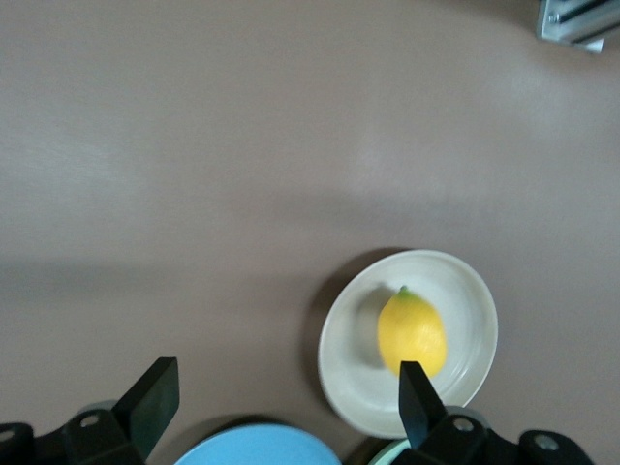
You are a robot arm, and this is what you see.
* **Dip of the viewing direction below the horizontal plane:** 76°
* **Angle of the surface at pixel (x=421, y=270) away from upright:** 67°
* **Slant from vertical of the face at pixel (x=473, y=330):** 67°
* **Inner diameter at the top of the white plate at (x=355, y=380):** 7 inches
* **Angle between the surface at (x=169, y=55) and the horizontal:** 0°
